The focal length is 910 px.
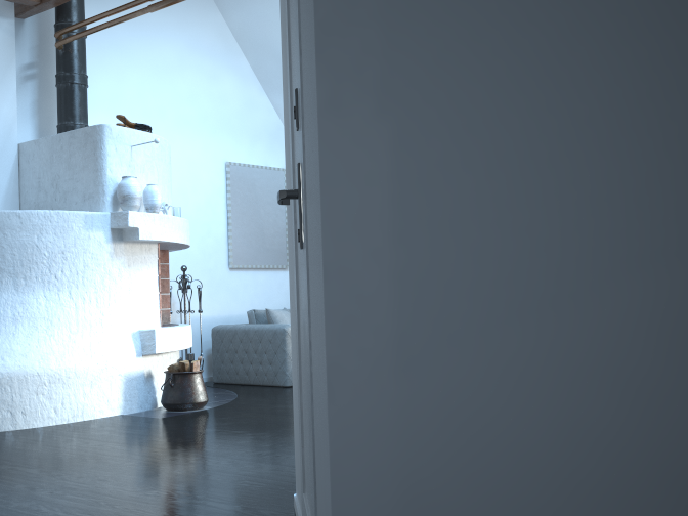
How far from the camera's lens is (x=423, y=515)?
1447 millimetres

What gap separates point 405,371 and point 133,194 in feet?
19.5

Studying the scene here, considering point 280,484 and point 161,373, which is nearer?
point 280,484

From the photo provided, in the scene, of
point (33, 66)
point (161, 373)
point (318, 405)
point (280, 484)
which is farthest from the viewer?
point (33, 66)

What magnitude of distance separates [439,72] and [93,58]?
7.95 m

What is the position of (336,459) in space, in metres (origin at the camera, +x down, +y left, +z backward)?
(0.35, 0.01, -1.56)

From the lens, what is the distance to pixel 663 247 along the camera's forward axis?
3.99ft

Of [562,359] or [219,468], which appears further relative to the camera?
[219,468]

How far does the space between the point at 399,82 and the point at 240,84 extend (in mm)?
9104

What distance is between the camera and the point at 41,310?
21.8 feet

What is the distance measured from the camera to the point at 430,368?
1441 mm

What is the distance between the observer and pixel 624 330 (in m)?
1.25

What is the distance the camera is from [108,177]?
7.16 m

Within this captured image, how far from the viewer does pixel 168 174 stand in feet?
26.3

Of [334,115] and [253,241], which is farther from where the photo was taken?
[253,241]

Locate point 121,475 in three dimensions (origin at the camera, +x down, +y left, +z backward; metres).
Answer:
(1.09, 1.12, -4.50)

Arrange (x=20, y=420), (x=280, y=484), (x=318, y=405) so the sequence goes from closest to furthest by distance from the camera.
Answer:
(x=318, y=405) < (x=280, y=484) < (x=20, y=420)

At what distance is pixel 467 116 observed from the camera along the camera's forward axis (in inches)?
55.4

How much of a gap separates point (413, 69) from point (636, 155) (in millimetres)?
398

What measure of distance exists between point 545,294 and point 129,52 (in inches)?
333

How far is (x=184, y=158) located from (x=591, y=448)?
28.5 feet

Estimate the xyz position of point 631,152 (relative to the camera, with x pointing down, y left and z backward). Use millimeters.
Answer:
(-142, -386, -1246)

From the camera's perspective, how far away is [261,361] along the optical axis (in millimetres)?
8990
